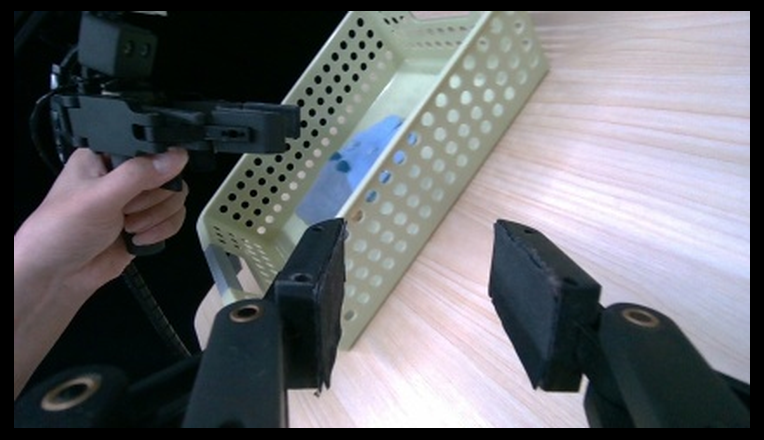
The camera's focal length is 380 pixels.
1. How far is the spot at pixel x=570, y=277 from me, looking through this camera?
Around 7.1 cm.
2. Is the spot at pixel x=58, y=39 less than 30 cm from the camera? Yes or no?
no
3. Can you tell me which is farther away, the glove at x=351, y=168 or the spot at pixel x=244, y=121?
The glove at x=351, y=168 sits farther back.
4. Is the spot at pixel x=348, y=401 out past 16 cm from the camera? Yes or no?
yes
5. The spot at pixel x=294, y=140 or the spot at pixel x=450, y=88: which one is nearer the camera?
the spot at pixel x=450, y=88
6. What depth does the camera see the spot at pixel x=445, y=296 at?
About 25.0 cm from the camera.
